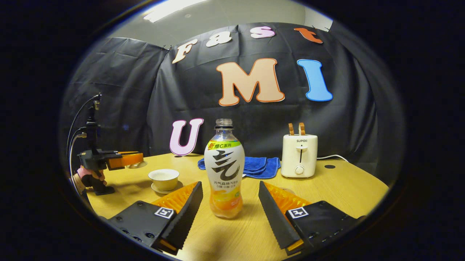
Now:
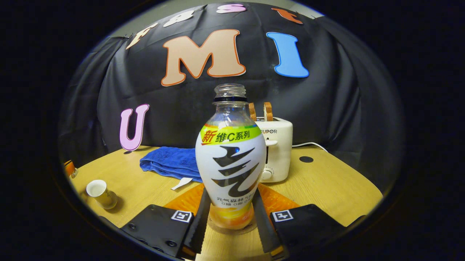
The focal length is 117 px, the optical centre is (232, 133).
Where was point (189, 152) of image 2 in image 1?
hidden
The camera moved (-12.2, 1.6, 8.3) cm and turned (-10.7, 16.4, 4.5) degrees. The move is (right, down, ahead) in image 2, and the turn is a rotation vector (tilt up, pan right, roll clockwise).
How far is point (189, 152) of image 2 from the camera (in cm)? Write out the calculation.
Same point in image 1: hidden, so can't triangulate
Depth ≈ 42.4 cm
